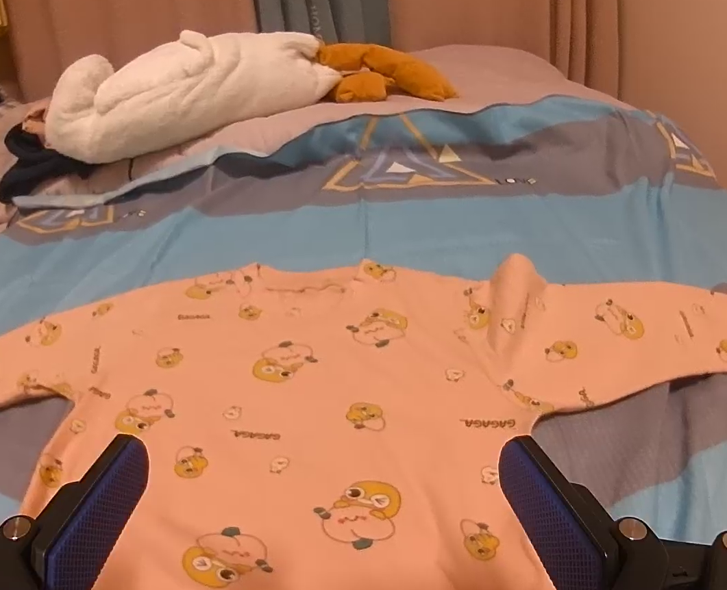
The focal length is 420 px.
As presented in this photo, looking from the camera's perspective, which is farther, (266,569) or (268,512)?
(268,512)

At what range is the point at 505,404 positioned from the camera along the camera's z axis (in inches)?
10.45

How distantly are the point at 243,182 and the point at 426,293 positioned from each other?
38.1 centimetres

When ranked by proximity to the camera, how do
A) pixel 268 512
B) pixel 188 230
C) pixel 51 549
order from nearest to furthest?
1. pixel 51 549
2. pixel 268 512
3. pixel 188 230

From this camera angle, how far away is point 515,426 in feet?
0.822

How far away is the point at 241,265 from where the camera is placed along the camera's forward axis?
1.427 feet

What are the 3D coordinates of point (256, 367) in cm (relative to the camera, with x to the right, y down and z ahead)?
(-8.2, 5.6, 31.4)

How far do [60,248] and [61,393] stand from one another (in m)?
0.351

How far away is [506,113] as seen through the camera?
1.975 ft

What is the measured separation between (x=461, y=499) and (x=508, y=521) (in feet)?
0.101

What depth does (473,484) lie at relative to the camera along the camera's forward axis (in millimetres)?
223

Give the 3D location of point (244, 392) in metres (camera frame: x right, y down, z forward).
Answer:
(-0.086, 0.071, 0.295)

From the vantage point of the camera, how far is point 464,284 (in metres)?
0.368

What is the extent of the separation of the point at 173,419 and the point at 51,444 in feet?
0.340

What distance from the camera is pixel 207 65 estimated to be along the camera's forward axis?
1.988ft

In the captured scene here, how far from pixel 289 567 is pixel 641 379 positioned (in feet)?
0.888

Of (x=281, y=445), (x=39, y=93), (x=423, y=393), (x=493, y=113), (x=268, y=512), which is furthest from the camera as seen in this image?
(x=39, y=93)

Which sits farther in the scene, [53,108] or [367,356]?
[53,108]

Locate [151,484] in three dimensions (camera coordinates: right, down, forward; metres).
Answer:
(-0.135, 0.122, 0.228)

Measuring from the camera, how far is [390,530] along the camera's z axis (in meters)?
0.204

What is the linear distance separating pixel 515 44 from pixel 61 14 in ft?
5.381

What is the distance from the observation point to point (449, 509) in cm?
21.2

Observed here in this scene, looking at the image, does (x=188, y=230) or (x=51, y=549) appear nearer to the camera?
(x=51, y=549)
